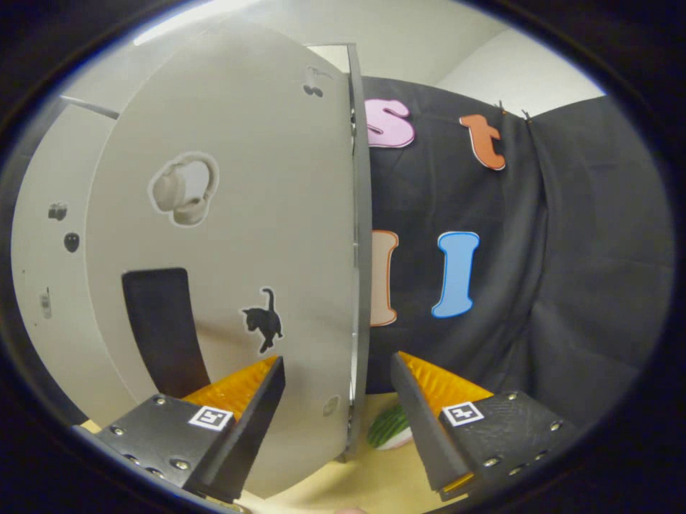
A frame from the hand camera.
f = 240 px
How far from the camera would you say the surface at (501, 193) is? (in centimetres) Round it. ~66cm
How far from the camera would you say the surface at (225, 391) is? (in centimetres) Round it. ~8cm
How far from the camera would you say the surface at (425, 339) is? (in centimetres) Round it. ~70cm
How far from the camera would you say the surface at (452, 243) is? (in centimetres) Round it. ~67cm
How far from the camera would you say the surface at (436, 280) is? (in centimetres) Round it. ~68cm
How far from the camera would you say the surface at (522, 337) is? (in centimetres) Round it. ~71cm
